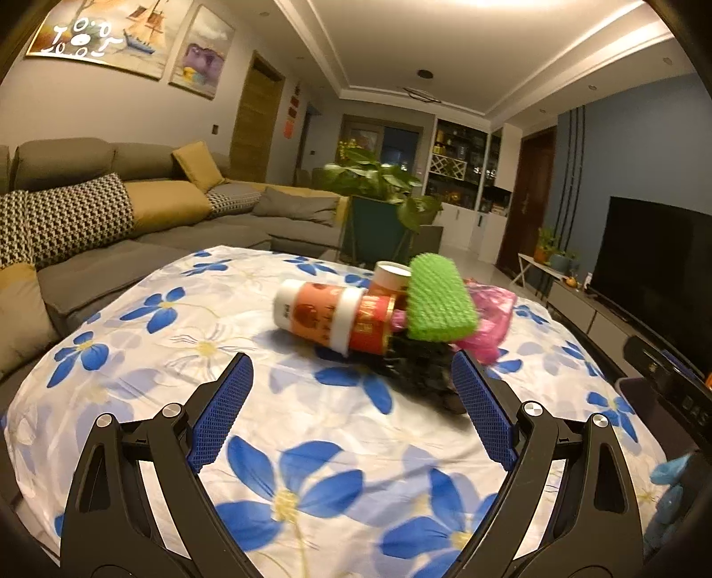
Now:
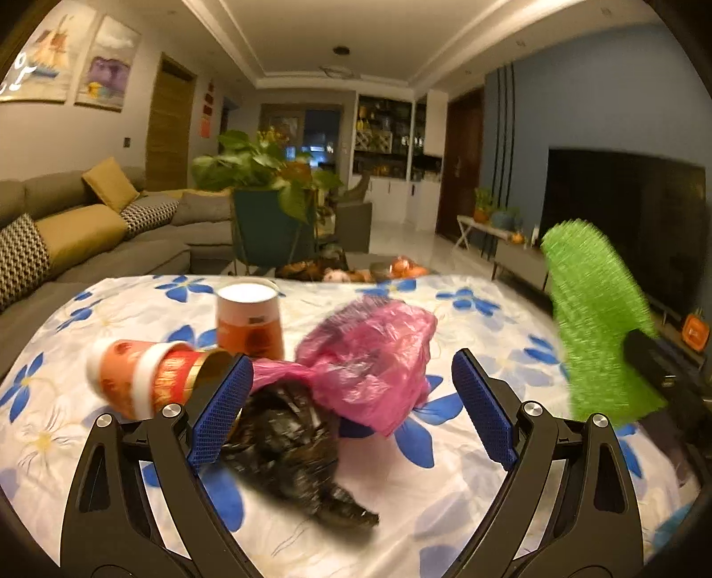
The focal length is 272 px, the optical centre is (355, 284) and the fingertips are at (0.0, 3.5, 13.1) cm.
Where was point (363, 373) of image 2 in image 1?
[483, 318]
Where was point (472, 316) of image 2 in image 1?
[528, 321]
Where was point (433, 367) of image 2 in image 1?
[503, 343]
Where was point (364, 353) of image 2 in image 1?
[480, 307]
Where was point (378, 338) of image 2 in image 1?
[490, 303]
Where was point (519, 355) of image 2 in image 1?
[557, 348]
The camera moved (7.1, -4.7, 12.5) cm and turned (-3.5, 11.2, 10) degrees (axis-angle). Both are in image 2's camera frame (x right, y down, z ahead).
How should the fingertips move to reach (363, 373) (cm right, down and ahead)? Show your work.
Match in image 1: (483, 318)
Lens distortion: small
With the camera's turn undone = (483, 318) rotated by (3.5, -11.2, -10) degrees = (425, 283)
Shift in y = 283 - 373 = -90 px
Pixels from centre = 283 - 284 = -1 px
Depth = (focal length * move down - pixels from centre * move ahead) / shift = (272 * (-4.7) - (-1) * 12.5) / (-90) = (-1278.4 - (-12.5)) / (-90) = -1265.9 / (-90) = 14.1 cm
Right of the camera: about 0.4 cm
Down from the camera: about 4.8 cm
Offset = (right, down, depth) - fingertips = (0.4, 4.8, 14.1) - (0.0, 3.5, 13.1) = (0.4, 1.3, 1.0) cm
Is that point where the fingertips would close? maybe
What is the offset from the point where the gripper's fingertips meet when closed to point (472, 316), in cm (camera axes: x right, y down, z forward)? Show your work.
Match in image 1: (528, 321)
Lens distortion: large, but it has little effect on this depth
With the camera's turn undone = (528, 321) rotated by (3.5, -11.2, -10) degrees = (463, 278)
Shift in y = 278 - 316 = -38 px
Pixels from centre = 278 - 284 = -6 px
Depth = (focal length * move down - pixels from centre * move ahead) / shift = (272 * (-4.7) - (-6) * 12.5) / (-38) = (-1278.4 - (-75)) / (-38) = -1203.4 / (-38) = 31.7 cm
Right of the camera: about 14.6 cm
Down from the camera: about 4.0 cm
Offset = (right, down, depth) - fingertips = (14.6, 4.0, 31.7) - (0.0, 3.5, 13.1) = (14.6, 0.5, 18.6) cm
Is that point where the fingertips would close? no
